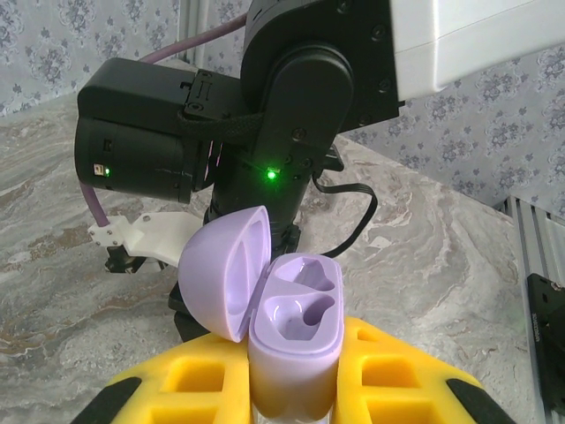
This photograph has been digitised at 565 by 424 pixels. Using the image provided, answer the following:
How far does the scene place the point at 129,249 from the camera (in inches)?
9.51

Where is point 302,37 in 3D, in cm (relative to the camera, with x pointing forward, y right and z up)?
(13.6, 0.6, 6.9)

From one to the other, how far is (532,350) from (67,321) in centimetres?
49.5

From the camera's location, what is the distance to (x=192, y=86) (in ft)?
0.59

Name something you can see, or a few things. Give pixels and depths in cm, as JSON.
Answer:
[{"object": "open lilac charging case", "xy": [296, 311], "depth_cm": 7.8}]

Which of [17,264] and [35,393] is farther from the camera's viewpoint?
[17,264]

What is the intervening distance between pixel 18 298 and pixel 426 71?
355 millimetres

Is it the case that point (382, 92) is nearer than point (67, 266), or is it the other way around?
point (382, 92)

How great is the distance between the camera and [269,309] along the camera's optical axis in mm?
75

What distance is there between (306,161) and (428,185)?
1.651 feet

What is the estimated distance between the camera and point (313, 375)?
2.62 inches

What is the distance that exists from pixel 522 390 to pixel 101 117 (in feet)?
1.49

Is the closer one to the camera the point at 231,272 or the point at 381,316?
the point at 231,272

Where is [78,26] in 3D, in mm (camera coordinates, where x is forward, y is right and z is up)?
(520, -317, 282)

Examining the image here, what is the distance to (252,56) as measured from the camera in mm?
140

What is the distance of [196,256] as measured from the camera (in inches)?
2.90

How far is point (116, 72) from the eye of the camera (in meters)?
0.17

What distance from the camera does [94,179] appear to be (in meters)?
0.18
